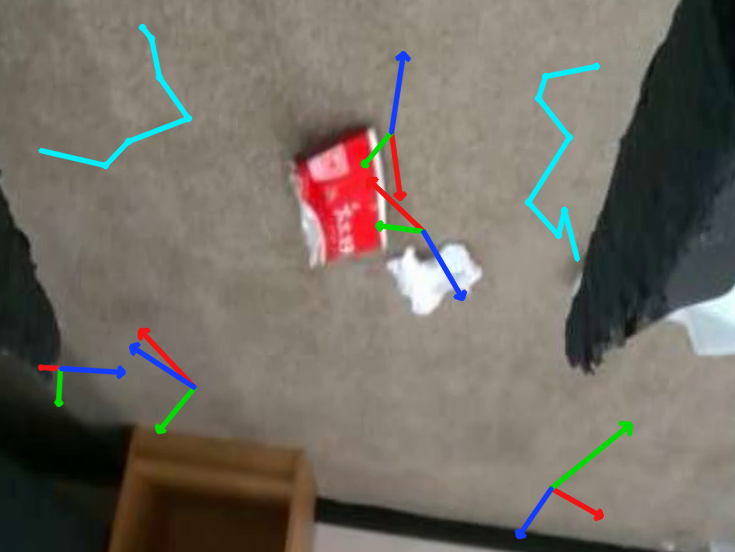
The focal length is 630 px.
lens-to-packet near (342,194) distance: 654mm
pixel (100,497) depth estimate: 1607mm
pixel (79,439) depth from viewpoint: 1470mm
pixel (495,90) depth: 568mm
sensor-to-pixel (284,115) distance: 625mm
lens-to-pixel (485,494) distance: 1415mm
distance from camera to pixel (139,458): 1362mm
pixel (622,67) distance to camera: 535mm
